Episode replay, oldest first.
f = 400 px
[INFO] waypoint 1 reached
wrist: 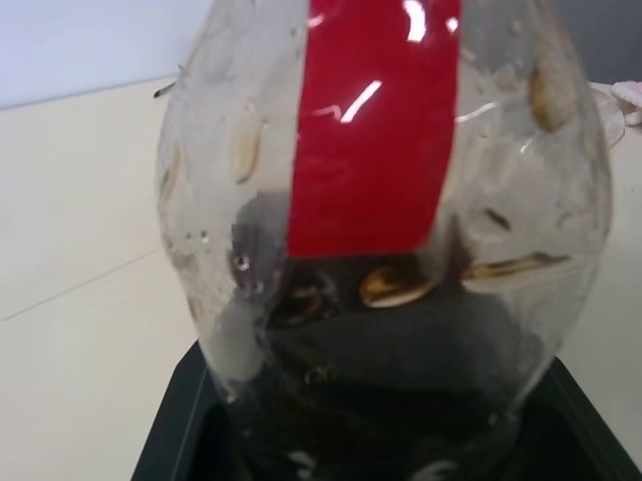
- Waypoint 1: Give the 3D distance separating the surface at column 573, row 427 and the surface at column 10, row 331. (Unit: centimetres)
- 22.1 cm
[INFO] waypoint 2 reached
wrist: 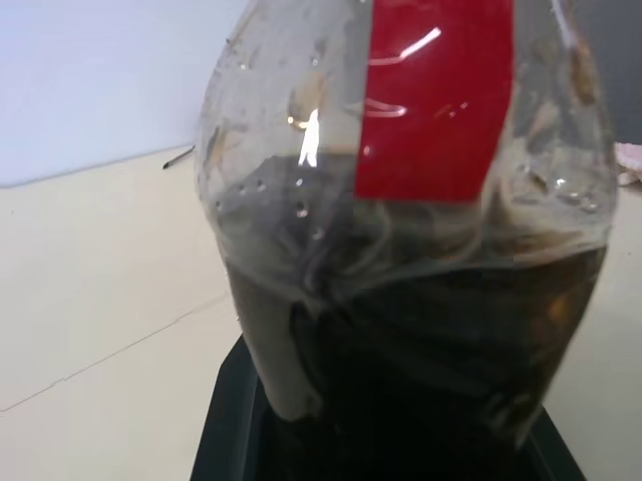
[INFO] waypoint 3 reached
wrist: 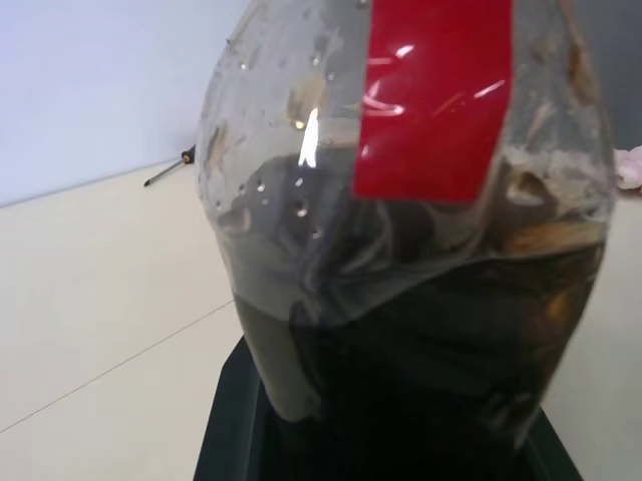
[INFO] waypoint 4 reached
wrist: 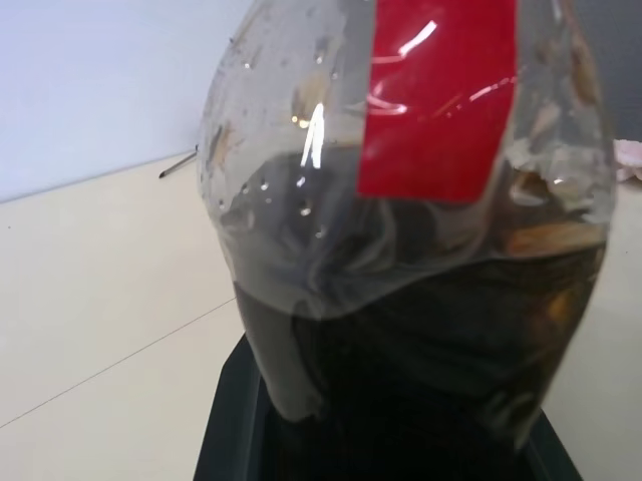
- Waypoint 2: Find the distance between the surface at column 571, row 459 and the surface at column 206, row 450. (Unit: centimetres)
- 5.6 cm
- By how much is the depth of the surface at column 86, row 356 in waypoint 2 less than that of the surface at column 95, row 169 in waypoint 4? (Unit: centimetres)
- 31.7 cm
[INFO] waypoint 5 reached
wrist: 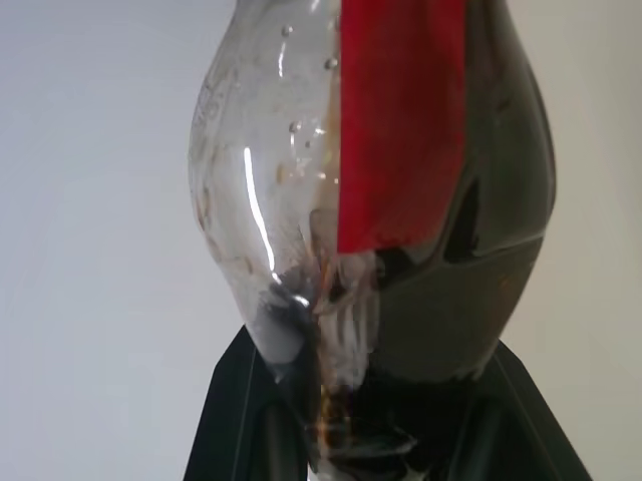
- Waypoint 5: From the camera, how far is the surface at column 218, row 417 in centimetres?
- 6.1 cm
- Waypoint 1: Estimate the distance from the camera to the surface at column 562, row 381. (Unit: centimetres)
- 6.8 cm
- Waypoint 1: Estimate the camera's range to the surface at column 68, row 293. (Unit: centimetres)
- 20.2 cm
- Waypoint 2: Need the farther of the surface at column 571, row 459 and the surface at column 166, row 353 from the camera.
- the surface at column 166, row 353
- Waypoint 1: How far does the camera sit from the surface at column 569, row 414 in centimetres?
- 6.3 cm
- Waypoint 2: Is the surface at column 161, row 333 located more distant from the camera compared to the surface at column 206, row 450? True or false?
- true
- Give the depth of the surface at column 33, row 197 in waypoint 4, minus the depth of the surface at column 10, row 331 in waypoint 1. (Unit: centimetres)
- 29.7 cm
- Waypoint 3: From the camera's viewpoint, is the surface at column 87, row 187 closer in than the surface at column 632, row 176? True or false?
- false
